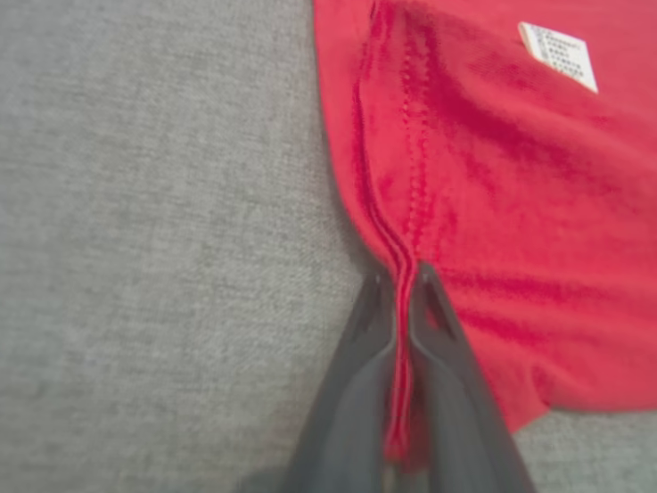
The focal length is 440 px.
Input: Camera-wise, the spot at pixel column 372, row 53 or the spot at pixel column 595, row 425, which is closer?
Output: spot at pixel column 595, row 425
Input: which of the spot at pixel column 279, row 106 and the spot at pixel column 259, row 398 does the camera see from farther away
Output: spot at pixel column 279, row 106
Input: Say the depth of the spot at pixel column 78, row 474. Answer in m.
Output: 0.075
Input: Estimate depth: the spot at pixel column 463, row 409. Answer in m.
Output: 0.065
